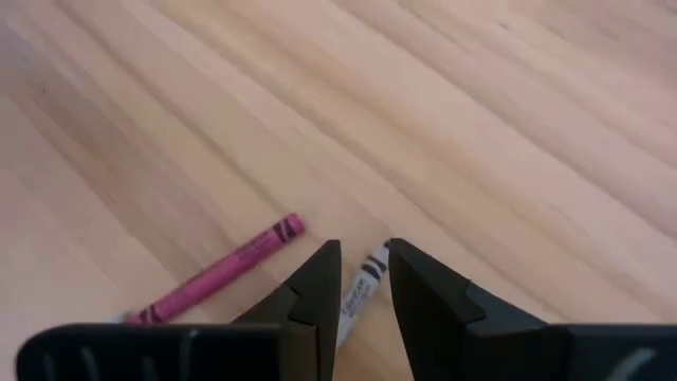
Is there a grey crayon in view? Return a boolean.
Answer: true
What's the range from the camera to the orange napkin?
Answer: I don't see the orange napkin anywhere in the frame.
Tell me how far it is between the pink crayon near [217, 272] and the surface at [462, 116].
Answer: about 12.4 cm
